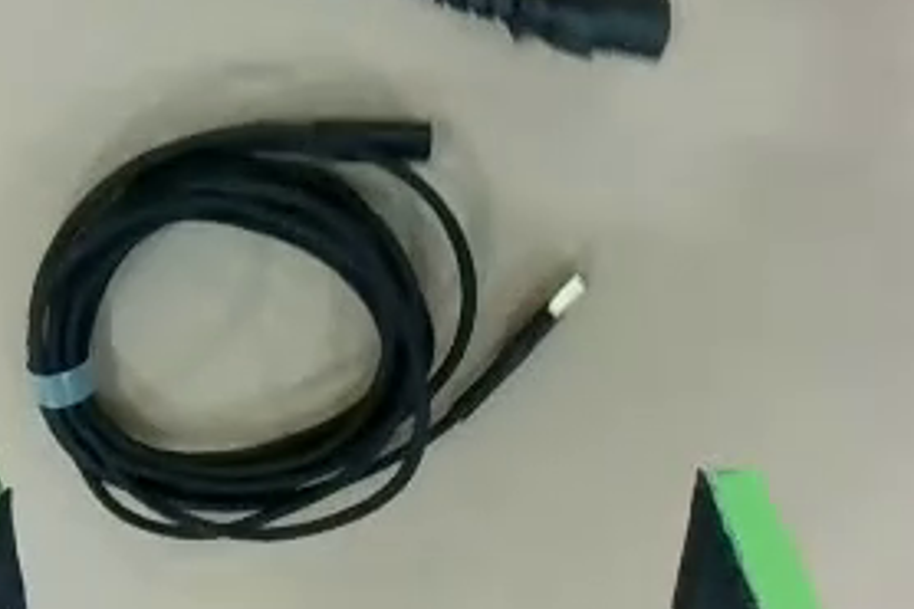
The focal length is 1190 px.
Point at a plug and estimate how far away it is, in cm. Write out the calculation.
Location: (583, 14)
Edges: (441, 4), (667, 20)
Size in pixels = √((667 − 441)² + (20 − 4)²) = 227 px
Actual size ≈ 6.1 cm
Depth = focal length × actual size / size in pixels = 1190 × 6.1 / 227 = 32.0 cm
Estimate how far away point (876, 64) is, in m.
0.332
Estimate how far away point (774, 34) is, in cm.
33.0
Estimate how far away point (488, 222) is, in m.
0.347
